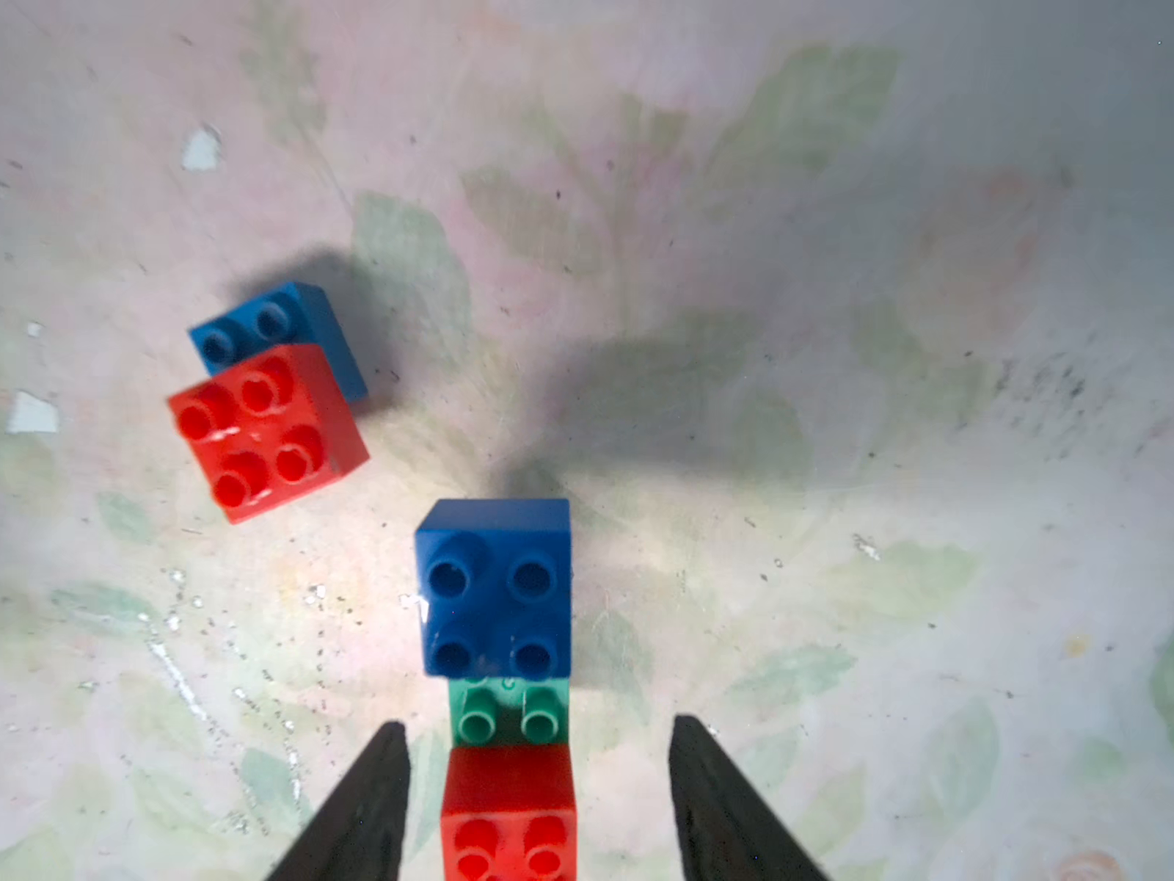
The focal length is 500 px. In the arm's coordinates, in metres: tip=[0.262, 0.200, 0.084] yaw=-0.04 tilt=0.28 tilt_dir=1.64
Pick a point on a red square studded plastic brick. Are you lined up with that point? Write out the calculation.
Red square studded plastic brick: pixel (508, 807)
Spot straight below the gripper: (535, 574)
Gap right in the image ~ -0.005 m
Gap up in the image ~ -0.028 m
Image right, in the arm's axes = (cos(yaw), sin(yaw)) = (cos(-0.04), sin(-0.04)) = (0.999, -0.040)
Image up, in the arm's axes = (-sin(yaw), cos(yaw)) = (0.040, 0.999)
Move = gap right * image right + gap up * image up = -0.005 * (0.999, -0.040) + (-0.028) * (0.040, 0.999) = (-0.006, -0.028) m
New position = tip + move = (0.262, 0.200) + (-0.006, -0.028) = (0.256, 0.172) m
Distance to move = sqrt((-0.006)**2 + (-0.028)**2) = 0.029 m
Lined up (within 0.02 m)? 0.029 >= 0.02, so no
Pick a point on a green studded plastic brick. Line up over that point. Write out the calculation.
Green studded plastic brick: pixel (506, 714)
Spot straight below the gripper: (535, 574)
Gap right in the image ~ -0.006 m
Gap up in the image ~ -0.018 m
Image right, in the arm's axes = (cos(yaw), sin(yaw)) = (cos(-0.04), sin(-0.04)) = (0.999, -0.040)
Image up, in the arm's axes = (-sin(yaw), cos(yaw)) = (0.040, 0.999)
Move = gap right * image right + gap up * image up = -0.006 * (0.999, -0.040) + (-0.018) * (0.040, 0.999) = (-0.007, -0.018) m
New position = tip + move = (0.262, 0.200) + (-0.007, -0.018) = (0.255, 0.182) m
Distance to move = sqrt((-0.007)**2 + (-0.018)**2) = 0.019 m
Lined up before the move (within 0.02 m)? 0.019 < 0.02, so yes
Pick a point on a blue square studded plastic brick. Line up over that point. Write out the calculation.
Blue square studded plastic brick: pixel (494, 587)
Spot straight below the gripper: (535, 574)
Gap right in the image ~ -0.007 m
Gap up in the image ~ 0.024 m (measured in the arm's xy plane; from this camera angle, the point appears below the landing spot)
Image right, in the arm's axes = (cos(yaw), sin(yaw)) = (cos(-0.04), sin(-0.04)) = (0.999, -0.040)
Image up, in the arm's axes = (-sin(yaw), cos(yaw)) = (0.040, 0.999)
Move = gap right * image right + gap up * image up = -0.007 * (0.999, -0.040) + 0.024 * (0.040, 0.999) = (-0.006, 0.024) m
New position = tip + move = (0.262, 0.200) + (-0.006, 0.024) = (0.256, 0.224) m
Distance to move = sqrt((-0.006)**2 + 0.024**2) = 0.025 m
Lined up before the move (within 0.02 m)? 0.025 >= 0.02, so no
